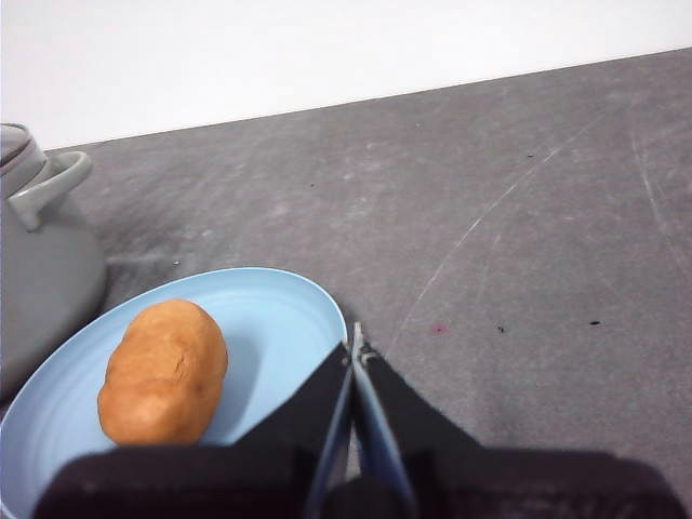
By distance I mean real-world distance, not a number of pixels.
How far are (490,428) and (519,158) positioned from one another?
32.0cm

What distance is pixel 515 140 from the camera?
527mm

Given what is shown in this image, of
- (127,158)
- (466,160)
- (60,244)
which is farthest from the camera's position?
(127,158)

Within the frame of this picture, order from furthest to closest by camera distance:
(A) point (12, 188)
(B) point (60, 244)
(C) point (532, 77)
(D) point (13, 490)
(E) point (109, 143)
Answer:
(E) point (109, 143), (C) point (532, 77), (B) point (60, 244), (A) point (12, 188), (D) point (13, 490)

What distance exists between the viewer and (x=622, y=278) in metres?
0.316

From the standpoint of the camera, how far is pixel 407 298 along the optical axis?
1.123ft

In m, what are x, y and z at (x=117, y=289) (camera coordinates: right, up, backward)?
(-0.206, -0.027, -0.425)

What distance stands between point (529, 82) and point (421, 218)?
1.213 feet

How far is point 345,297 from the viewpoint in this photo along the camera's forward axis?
35.8 cm

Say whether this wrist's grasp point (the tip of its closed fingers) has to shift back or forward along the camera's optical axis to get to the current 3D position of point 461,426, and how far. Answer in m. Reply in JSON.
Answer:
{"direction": "forward", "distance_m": 0.116}

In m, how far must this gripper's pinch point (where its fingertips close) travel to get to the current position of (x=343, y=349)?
0.014

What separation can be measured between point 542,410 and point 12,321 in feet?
1.030

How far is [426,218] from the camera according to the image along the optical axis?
0.426 meters

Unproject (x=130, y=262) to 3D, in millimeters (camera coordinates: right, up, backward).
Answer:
(-211, -4, -460)

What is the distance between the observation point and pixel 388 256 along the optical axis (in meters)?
0.389

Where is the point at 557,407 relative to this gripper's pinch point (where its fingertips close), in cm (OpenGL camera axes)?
(10.3, -5.0, -11.5)

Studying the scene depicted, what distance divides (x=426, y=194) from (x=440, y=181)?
2.7 cm

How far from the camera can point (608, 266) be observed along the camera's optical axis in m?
0.329

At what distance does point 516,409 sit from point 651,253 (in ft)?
0.534

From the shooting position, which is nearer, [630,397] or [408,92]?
[630,397]

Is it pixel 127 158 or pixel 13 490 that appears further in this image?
pixel 127 158

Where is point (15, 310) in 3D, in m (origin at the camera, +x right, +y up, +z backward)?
(-0.211, -0.033, -0.304)

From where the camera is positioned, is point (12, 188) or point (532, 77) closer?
point (12, 188)

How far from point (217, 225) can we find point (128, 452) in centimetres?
45.6

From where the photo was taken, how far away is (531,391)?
0.259 meters

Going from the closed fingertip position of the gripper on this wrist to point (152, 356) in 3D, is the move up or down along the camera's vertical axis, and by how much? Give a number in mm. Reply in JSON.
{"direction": "down", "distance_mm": 24}

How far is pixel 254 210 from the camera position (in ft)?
1.665
